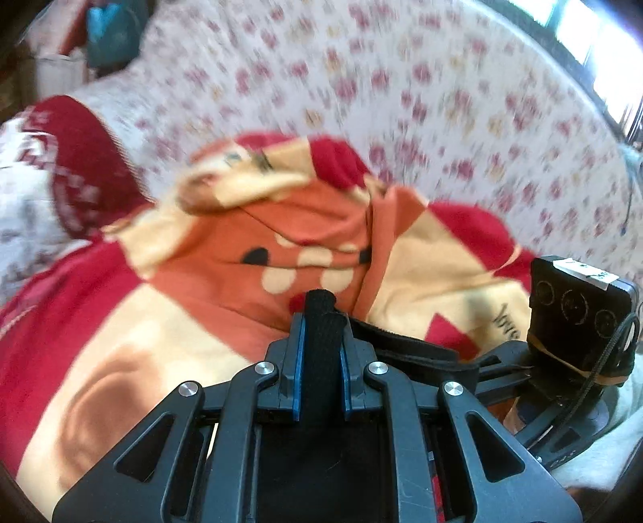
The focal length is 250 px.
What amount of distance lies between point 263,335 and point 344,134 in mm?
254

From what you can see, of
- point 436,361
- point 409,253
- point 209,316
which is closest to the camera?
point 436,361

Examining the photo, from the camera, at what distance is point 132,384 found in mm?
138

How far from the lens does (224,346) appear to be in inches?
8.10

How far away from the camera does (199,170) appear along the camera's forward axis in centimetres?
27.8

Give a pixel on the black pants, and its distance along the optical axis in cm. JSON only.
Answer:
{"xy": [320, 354], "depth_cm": 10.5}

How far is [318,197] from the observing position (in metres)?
0.245

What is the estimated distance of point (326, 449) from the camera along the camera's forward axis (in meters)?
0.069

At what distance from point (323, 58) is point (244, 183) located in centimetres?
21.7

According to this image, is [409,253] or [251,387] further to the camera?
[409,253]

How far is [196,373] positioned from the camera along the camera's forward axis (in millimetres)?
177

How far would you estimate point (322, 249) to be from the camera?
0.249m

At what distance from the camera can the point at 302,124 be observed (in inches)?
11.25

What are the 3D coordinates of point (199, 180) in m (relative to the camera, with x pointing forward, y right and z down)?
(0.263, -0.143, -0.101)

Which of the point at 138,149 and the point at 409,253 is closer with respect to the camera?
the point at 409,253

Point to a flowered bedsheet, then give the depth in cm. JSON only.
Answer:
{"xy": [402, 89], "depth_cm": 25.3}

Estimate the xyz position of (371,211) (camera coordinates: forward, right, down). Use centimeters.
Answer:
(24.7, 5.4, -5.4)

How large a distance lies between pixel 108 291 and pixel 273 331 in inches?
7.36

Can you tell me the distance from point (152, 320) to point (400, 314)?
241 millimetres
